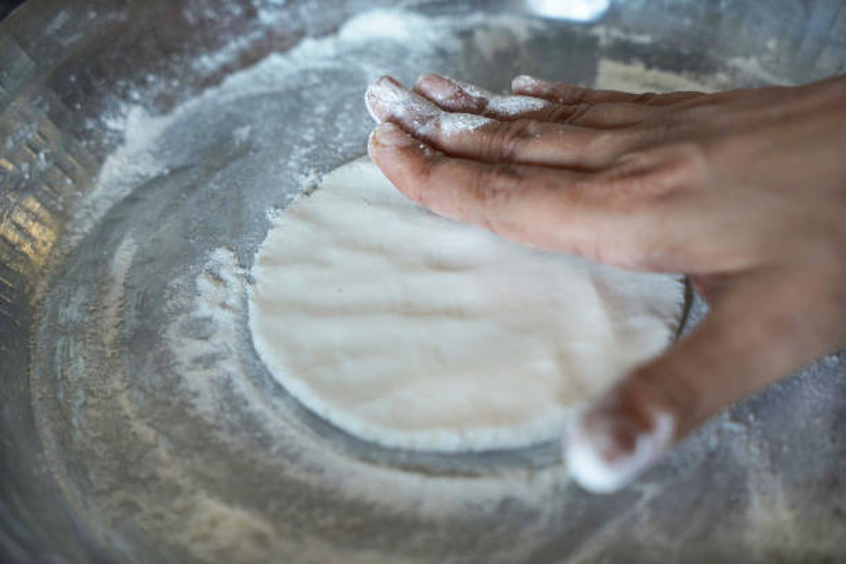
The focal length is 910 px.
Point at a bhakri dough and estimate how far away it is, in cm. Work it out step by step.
Position in the image: (441, 320)
Edge pixels: (250, 290), (657, 353)
Apparent size = √((657 - 250)² + (353 - 290)²) = 412 px
Physical size ≈ 11.3 cm
Depth = focal length · physical size / apparent size = 910 · 11.3 / 412 = 25.0 cm
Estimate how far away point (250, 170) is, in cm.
33.0
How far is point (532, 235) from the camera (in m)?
0.249
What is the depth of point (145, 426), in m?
0.252
